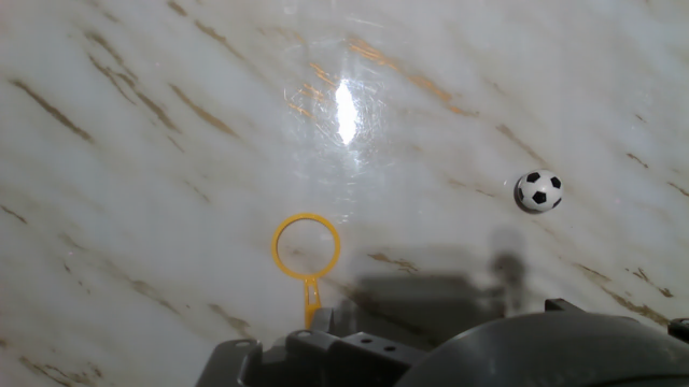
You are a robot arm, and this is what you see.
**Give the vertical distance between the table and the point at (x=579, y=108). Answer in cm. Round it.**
0 cm

